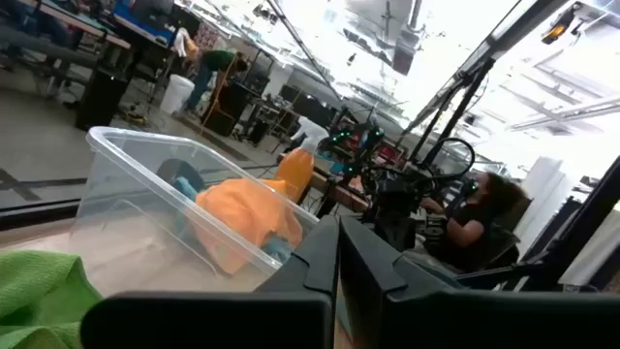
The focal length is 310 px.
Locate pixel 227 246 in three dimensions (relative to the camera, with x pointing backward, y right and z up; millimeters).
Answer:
(-272, -74, -60)

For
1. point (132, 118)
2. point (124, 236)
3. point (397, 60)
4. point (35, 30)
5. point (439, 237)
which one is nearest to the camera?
point (124, 236)

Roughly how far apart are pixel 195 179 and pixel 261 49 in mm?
5683

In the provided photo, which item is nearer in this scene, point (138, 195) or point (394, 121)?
point (138, 195)

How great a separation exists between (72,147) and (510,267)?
304.7 cm

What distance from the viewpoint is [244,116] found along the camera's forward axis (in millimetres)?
5683

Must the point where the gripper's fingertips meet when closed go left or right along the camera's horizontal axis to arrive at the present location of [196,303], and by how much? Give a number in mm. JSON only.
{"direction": "left", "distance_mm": 23}

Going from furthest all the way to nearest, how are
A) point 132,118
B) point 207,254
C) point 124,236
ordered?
point 132,118 → point 124,236 → point 207,254

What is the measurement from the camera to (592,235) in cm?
63.9

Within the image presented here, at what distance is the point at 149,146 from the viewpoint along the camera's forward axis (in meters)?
0.360

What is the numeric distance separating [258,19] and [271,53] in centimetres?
63.7

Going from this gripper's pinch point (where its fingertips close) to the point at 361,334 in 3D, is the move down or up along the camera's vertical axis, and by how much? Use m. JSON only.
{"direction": "down", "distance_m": 0.020}

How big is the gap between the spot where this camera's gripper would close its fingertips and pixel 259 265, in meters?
0.168

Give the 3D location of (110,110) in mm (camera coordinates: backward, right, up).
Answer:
(-3001, -1941, 649)

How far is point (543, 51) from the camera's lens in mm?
3718

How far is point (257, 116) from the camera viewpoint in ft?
18.732

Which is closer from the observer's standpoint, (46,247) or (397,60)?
(46,247)

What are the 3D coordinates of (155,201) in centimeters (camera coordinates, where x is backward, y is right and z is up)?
(-29.6, -14.8, -2.3)

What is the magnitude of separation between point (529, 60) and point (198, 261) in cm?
503.7

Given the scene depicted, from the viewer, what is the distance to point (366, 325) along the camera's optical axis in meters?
0.073

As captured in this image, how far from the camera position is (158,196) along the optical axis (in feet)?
0.958

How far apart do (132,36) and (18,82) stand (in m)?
1.230

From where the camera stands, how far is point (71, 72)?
335.5cm

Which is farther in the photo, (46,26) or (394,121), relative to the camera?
(394,121)

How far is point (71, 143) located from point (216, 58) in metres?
3.116

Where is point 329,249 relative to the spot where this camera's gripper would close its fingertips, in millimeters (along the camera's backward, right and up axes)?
(32, -6, 1)

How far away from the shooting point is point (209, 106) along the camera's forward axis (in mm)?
5347
